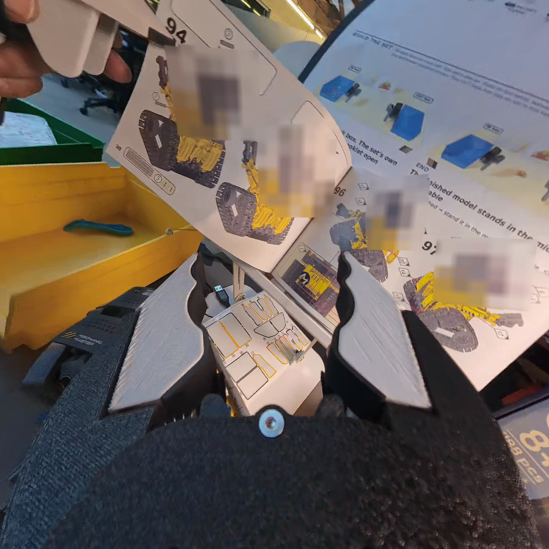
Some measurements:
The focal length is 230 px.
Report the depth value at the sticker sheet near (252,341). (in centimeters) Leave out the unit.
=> 34.9
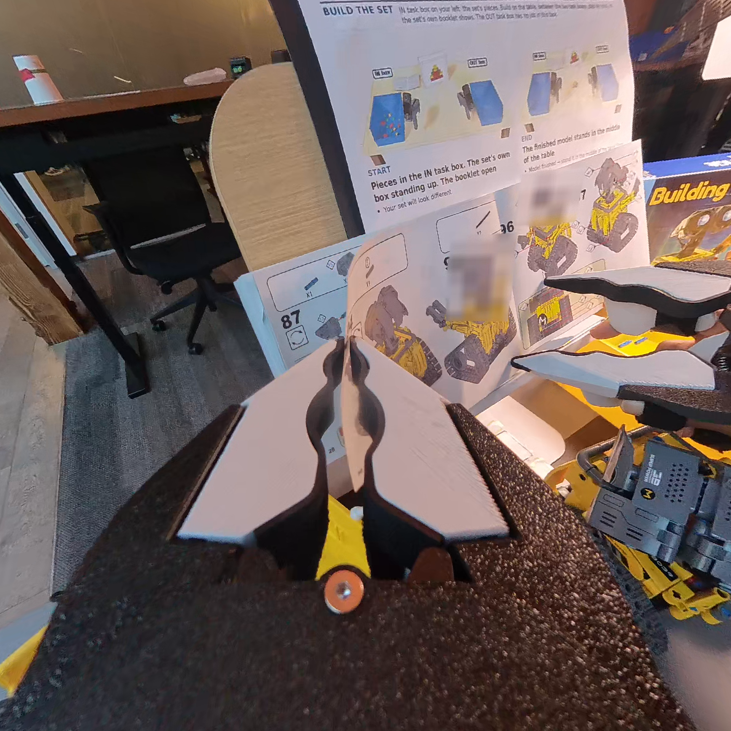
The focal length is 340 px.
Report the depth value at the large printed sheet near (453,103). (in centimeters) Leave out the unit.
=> 21.9
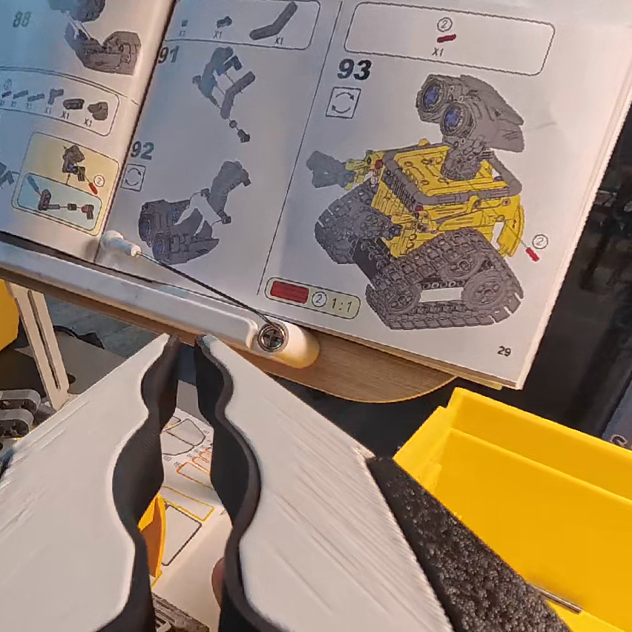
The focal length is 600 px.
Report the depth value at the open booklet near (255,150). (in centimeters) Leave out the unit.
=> 25.8
